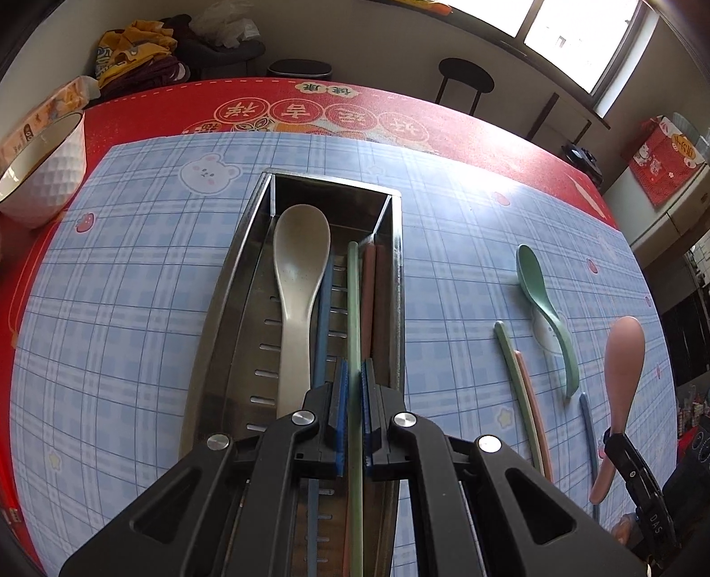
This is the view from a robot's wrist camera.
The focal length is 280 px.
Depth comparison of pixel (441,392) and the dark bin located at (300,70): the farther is the dark bin located at (300,70).
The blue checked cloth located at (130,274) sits 15.3 cm from the camera.
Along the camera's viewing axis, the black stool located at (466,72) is 79.5 cm out.
